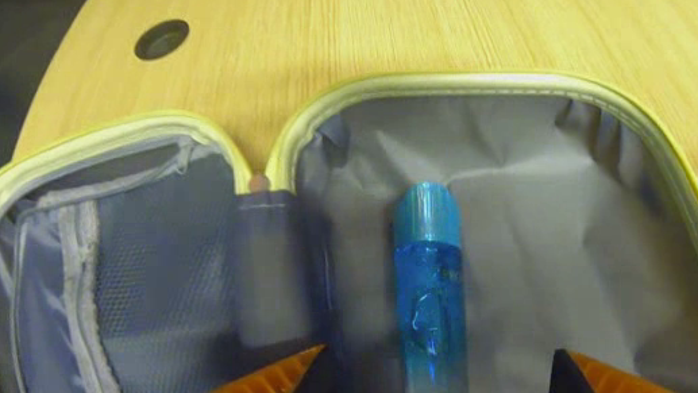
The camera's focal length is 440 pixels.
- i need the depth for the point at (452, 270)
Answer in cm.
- 23.1 centimeters
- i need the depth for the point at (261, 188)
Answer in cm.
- 21.4 centimeters
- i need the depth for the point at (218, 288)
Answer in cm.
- 21.8 centimeters
